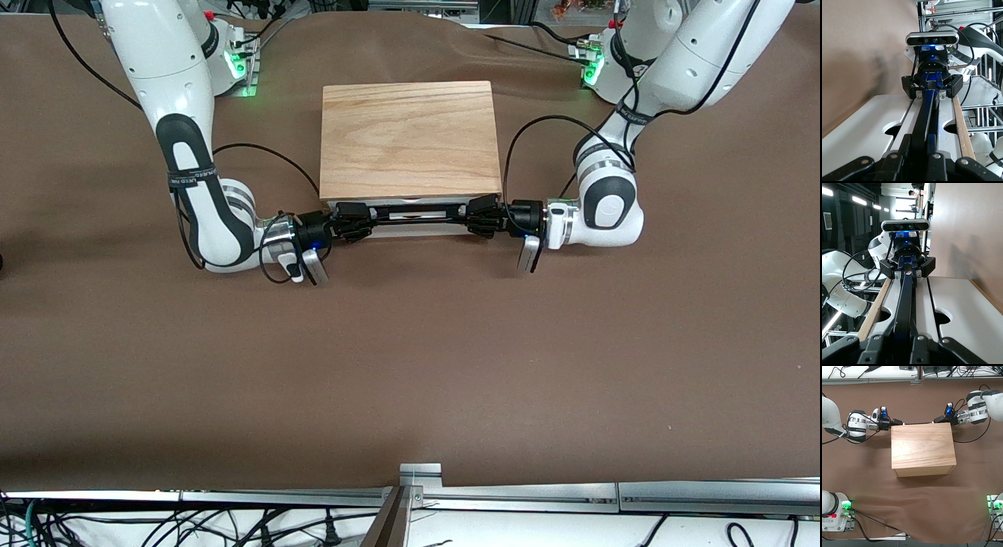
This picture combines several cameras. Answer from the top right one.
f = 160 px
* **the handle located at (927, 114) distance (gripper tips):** 3.3 centimeters
